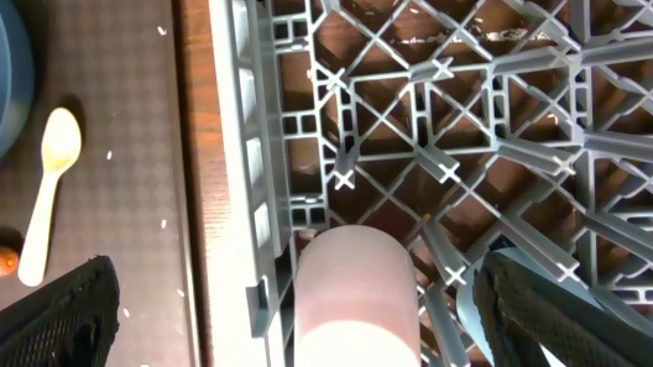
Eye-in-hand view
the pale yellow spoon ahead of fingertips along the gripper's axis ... 215 mm.
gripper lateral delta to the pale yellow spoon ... Left 184 mm.
